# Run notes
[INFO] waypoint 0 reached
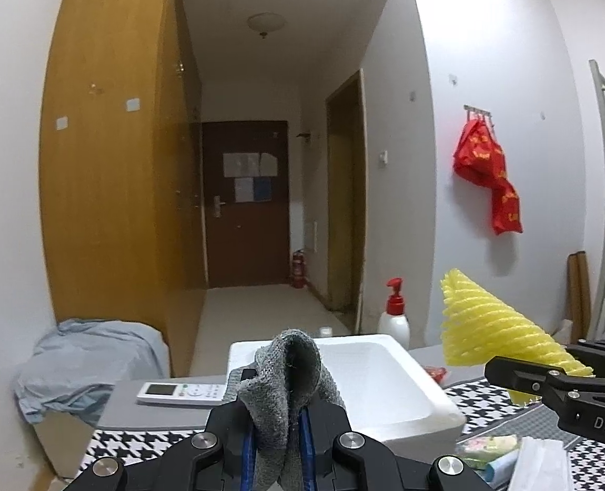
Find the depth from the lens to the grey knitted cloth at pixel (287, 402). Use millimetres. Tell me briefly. Estimated at 85 millimeters.
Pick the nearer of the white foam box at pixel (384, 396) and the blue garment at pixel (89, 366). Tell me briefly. Going with the white foam box.
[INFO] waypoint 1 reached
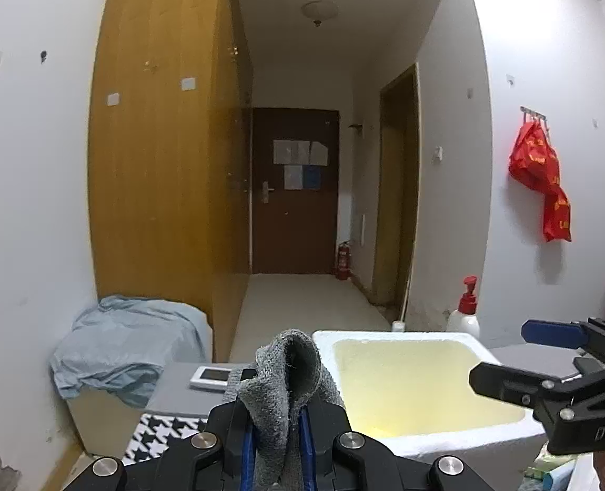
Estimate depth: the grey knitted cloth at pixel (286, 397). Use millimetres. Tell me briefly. Roughly 84 millimeters from the viewpoint.
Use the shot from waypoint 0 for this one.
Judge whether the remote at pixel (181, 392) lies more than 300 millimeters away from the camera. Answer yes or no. yes
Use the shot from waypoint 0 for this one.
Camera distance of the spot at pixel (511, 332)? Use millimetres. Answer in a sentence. It's about 163 millimeters away.
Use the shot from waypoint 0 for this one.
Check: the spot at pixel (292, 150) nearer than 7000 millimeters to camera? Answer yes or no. yes
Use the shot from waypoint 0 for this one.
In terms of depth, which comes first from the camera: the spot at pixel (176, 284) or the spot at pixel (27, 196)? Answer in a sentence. The spot at pixel (27, 196) is nearer.
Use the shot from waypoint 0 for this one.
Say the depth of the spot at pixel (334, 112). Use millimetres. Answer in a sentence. It's 2818 millimeters away.
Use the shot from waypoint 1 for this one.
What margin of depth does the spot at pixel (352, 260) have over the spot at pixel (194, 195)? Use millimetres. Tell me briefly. Estimated 2471 millimeters.
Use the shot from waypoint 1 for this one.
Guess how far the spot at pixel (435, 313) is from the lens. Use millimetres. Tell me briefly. 1841 millimeters from the camera.
